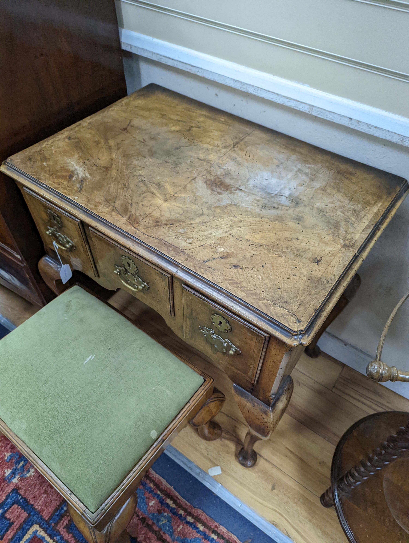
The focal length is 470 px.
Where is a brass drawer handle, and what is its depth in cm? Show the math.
Position in the image: (57, 234)
Opposite edges: (46, 210), (68, 250)
Span in pixels = √((68 − 46)² + (250 − 210)²) = 46 px
True span ≈ 9.2 cm
Depth = focal length × true span / span in pixels = 470 × 9.2 / 46 = 94.0 cm
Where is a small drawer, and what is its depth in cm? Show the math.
Position in the image: (223, 336)
Opposite edges: (183, 301), (259, 368)
Span in pixels = √((259 − 183)² + (368 − 301)²) = 101 px
True span ≈ 17.1 cm
Depth = focal length × true span / span in pixels = 470 × 17.1 / 101 = 79.6 cm
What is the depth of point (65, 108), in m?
1.01
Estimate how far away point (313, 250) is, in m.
0.76
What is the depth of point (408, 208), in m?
0.94
